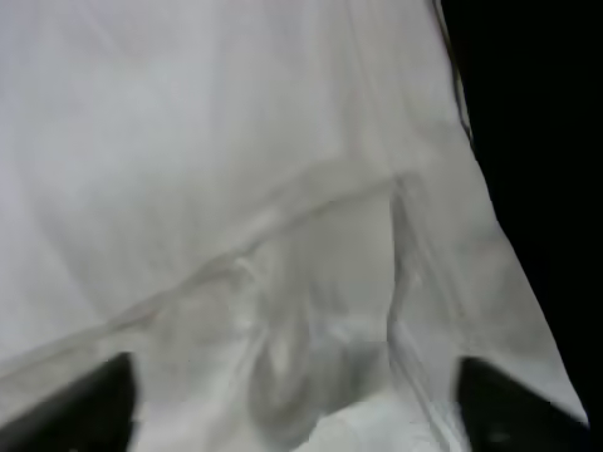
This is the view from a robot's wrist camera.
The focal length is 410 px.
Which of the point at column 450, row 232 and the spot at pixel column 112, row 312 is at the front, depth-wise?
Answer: the point at column 450, row 232
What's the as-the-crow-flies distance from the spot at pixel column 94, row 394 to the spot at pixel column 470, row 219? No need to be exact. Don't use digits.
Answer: eleven centimetres
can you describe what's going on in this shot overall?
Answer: a pale, whitish-grey piece of fabric fills most of the view, with creases and raised folds running across it. the upper right is solid black, and two blurry dark gripper tips poke in at the bottom corners.
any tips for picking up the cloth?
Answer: pinch a raised fold gently
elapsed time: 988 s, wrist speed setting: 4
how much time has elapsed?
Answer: 988 s
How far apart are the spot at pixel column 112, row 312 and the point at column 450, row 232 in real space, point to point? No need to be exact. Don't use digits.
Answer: twelve centimetres
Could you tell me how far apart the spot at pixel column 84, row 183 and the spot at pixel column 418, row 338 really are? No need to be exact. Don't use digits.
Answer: thirteen centimetres
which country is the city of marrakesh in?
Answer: marrakesh is in morocco.
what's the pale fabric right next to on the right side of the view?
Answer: it's next to a plain black area.
